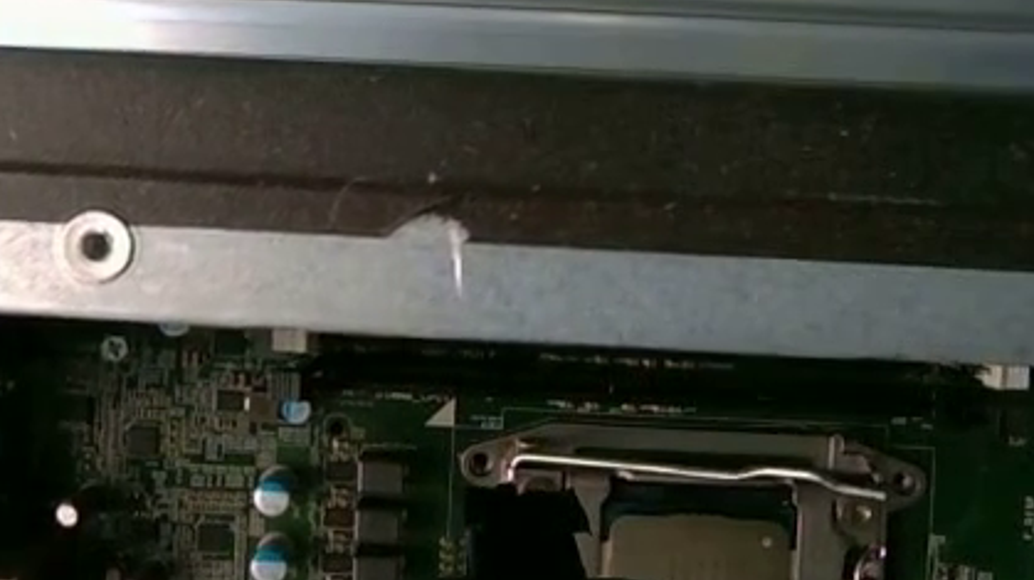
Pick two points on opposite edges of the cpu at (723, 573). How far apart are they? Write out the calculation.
True span ≈ 4.2 cm
Opposite edges: (600, 573), (793, 573)
Span in pixels = 793 - 600 = 193 px
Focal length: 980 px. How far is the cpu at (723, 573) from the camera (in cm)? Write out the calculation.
Depth = focal length * true span / span in pixels = 980 * 4.2 / 193 = 21.3 cm
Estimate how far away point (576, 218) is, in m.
0.067
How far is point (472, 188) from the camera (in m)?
0.067
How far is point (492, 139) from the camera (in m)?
0.066
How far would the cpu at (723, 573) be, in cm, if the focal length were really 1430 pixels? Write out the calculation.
Depth = focal length * true span / span in pixels = 1430 * 4.2 / 193 = 31.1 cm
